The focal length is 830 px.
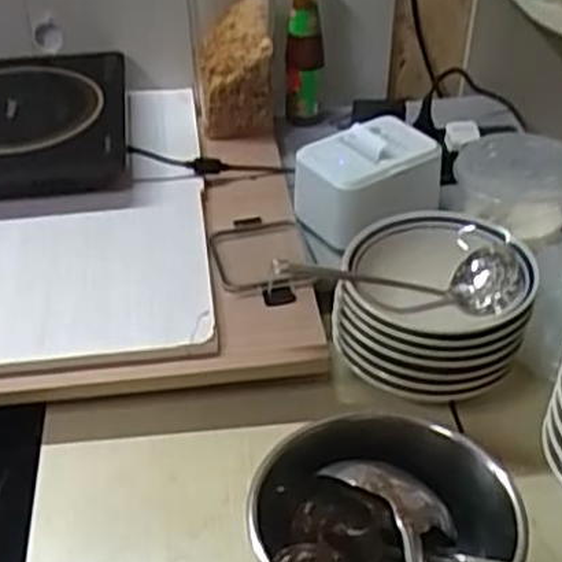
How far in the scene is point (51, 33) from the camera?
1.12 m

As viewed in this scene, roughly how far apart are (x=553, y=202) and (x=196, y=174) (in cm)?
40.9

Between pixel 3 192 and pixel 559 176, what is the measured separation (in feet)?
2.00

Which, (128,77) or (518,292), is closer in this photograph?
(518,292)

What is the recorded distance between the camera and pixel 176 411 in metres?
0.79

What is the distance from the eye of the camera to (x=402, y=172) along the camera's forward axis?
91.0 centimetres

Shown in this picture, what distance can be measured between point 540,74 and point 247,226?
20.18 inches

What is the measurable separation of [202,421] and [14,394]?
0.577 ft

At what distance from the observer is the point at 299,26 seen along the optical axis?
3.501ft

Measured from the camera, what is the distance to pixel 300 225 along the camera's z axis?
0.95m

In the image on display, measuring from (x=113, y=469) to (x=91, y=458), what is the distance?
0.081ft

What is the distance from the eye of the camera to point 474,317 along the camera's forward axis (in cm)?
76.2

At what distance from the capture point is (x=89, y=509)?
2.341 feet

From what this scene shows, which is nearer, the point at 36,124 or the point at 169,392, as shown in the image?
the point at 169,392

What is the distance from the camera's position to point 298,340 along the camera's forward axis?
791mm

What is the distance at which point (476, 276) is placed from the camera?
796 millimetres

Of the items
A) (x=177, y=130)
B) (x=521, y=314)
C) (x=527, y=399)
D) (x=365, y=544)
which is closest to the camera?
(x=365, y=544)

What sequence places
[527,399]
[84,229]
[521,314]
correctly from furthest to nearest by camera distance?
[84,229] → [527,399] → [521,314]

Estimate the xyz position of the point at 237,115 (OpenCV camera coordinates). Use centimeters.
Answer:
(-5.4, -20.5, 105.8)

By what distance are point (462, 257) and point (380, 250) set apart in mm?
81

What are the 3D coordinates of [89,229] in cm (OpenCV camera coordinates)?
(-21.3, -5.7, 93.0)

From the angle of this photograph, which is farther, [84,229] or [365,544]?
[84,229]

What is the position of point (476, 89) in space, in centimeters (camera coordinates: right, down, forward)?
(26.2, -25.6, 114.4)
